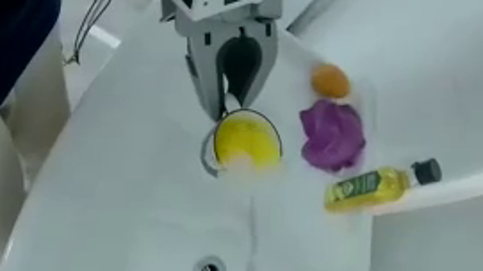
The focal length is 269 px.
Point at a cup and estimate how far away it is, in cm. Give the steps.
Pixel: (241, 141)
Edges: (236, 109), (244, 164)
Apparent span = sqrt((244 - 236)^2 + (164 - 109)^2) = 56 px
Actual span: about 5.7 cm
Distance from the camera = focal length * actual span / apparent span = 269 * 5.7 / 56 = 27.4 cm
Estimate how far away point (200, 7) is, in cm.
16.4
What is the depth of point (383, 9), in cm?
75.3
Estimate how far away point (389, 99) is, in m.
0.575
